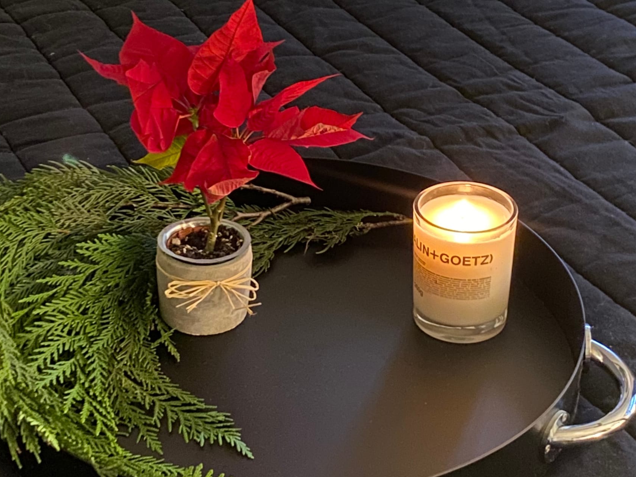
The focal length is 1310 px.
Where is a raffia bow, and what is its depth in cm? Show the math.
Position in the image: (206, 286)
Endpoints: (165, 289), (257, 290)
Apparent span = √((257 - 165)² + (290 - 289)²) = 92 px
Physical span ≈ 6.4 cm
Distance = focal length · physical span / apparent span = 1310 · 6.4 / 92 = 91.1 cm
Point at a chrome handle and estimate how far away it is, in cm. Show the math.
Position in the image: (606, 422)
Endpoints: (549, 457), (622, 362)
Apparent span = √((622 - 549)² + (457 - 362)²) = 120 px
Physical span ≈ 7.8 cm
Distance = focal length · physical span / apparent span = 1310 · 7.8 / 120 = 85.2 cm
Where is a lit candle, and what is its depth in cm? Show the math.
Position in the image: (462, 260)
Endpoints: (459, 341), (465, 181)
Apparent span = √((465 - 459)² + (341 - 181)²) = 160 px
Physical span ≈ 11.1 cm
Distance = focal length · physical span / apparent span = 1310 · 11.1 / 160 = 90.9 cm
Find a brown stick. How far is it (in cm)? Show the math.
Position in the image: (273, 209)
Endpoints: (232, 217), (308, 197)
Apparent span = √((308 - 232)² + (217 - 197)²) = 79 px
Physical span ≈ 6.2 cm
Distance = focal length · physical span / apparent span = 1310 · 6.2 / 79 = 102.8 cm
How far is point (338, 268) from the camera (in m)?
1.013
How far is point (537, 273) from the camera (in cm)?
97.2
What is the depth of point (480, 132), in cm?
123.1
